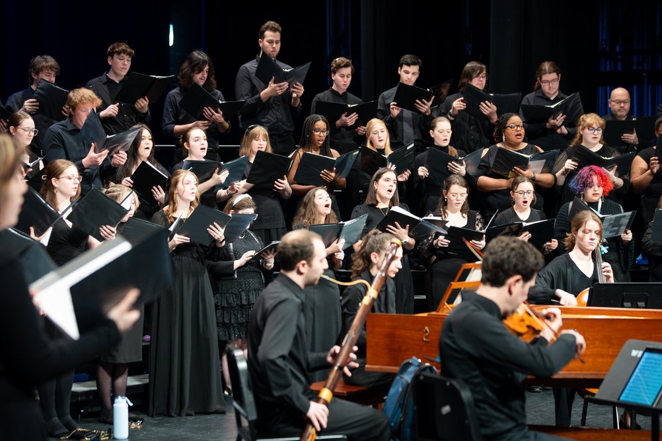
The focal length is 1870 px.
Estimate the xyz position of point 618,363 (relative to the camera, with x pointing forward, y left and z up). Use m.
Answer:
(7.17, -1.10, -0.55)

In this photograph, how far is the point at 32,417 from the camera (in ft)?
13.7

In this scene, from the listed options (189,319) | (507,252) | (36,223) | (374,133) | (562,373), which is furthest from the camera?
(374,133)

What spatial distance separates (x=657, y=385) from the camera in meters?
6.79

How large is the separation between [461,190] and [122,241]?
9094 millimetres

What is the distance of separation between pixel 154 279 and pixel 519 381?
2.05 m

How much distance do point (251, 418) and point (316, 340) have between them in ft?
14.0

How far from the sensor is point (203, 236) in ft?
37.7

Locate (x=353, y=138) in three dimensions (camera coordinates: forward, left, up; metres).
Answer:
(15.73, -0.19, 0.69)

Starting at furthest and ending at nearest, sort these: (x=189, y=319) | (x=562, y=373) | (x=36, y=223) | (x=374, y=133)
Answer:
(x=374, y=133), (x=189, y=319), (x=36, y=223), (x=562, y=373)

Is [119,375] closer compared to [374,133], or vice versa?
[119,375]

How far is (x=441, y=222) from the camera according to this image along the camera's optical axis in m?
12.9

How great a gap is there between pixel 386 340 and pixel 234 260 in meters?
3.87

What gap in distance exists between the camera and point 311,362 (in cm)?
807

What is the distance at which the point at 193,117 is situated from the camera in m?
14.6

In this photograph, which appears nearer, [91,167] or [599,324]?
[599,324]

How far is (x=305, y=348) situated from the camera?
7677mm

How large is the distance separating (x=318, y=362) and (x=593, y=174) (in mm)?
6173

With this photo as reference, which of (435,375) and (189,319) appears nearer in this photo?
(435,375)

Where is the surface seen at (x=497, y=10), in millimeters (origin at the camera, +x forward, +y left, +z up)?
(19616, -1748, 2207)

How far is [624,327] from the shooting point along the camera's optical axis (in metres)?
8.34

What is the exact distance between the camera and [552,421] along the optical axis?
11.5m

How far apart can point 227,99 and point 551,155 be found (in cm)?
839
